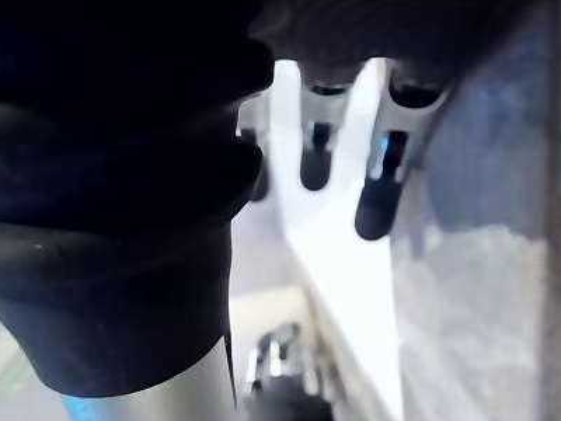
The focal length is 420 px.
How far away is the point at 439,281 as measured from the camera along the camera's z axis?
0.173 metres

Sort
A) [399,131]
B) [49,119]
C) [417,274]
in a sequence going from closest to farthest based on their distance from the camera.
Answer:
[49,119]
[399,131]
[417,274]

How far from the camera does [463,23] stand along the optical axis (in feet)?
0.269

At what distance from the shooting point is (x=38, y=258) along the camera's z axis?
0.058 metres

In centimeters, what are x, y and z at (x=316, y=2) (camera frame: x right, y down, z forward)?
(0.6, -3.5, 7.3)

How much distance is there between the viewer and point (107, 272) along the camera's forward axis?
2.45 inches

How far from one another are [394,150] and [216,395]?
0.093 metres

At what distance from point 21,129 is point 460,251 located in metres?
0.147

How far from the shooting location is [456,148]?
0.143 metres

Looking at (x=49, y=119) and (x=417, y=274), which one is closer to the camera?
(x=49, y=119)

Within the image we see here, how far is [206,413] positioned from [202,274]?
0.035m

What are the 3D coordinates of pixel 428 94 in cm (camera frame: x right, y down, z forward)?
(4.3, -3.4, 12.3)

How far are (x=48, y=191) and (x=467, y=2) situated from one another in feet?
0.247

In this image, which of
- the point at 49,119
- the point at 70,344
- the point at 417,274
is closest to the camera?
the point at 49,119

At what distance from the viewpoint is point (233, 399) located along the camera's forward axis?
10.0 cm

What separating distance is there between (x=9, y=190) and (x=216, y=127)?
0.028 metres

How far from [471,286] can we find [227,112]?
0.413ft

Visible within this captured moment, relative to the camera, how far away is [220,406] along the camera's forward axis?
0.093m

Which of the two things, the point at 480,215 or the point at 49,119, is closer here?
the point at 49,119

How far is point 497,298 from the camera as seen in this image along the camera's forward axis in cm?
14.2

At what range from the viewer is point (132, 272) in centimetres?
6.4

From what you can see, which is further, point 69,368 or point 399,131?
point 399,131

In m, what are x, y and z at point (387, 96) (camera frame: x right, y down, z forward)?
(0.030, -0.032, 0.119)
